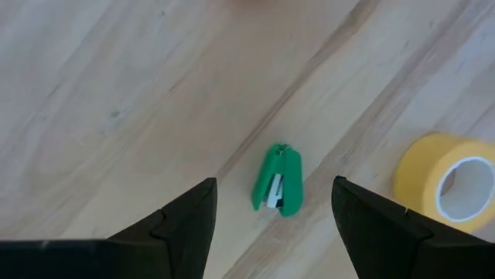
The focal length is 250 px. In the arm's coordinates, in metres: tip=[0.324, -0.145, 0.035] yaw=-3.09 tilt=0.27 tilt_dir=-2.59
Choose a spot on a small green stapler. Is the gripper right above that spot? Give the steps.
Small green stapler: pixel (278, 180)
Going straight down, the gripper lands at: (250, 160)
Offset right in the image ≈ 0.012 m
Offset up in the image ≈ -0.008 m
Image right, in the arm's axes = (cos(yaw), sin(yaw)) = (cos(-3.09), sin(-3.09)) = (-0.999, -0.052)
Image up, in the arm's axes = (-sin(yaw), cos(yaw)) = (0.052, -0.999)
Move = offset right × image right + offset up × image up = 0.012 × (-0.999, -0.052) + (-0.008) × (0.052, -0.999) = (-0.012, 0.007) m
Target = tip + move = (0.324, -0.145) + (-0.012, 0.007) = (0.312, -0.138) m
Distance to move = √((-0.012)² + 0.007²) = 0.014 m
Lined up (within 0.02 m)? 0.014 < 0.02, so yes
